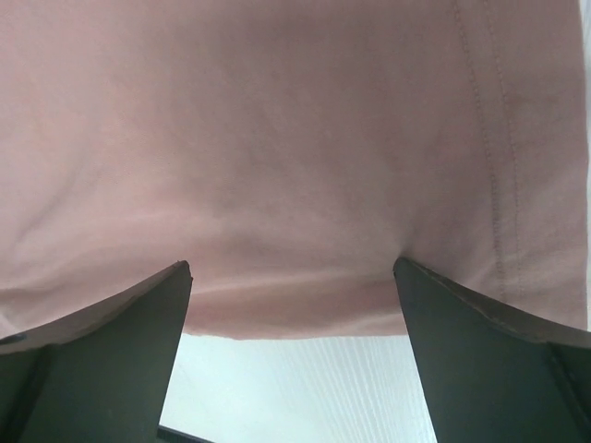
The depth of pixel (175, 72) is 0.14m.
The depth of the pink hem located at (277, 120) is 0.13m.
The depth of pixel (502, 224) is 0.12m.
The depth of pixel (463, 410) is 0.09m.
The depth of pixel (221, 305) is 0.20m.
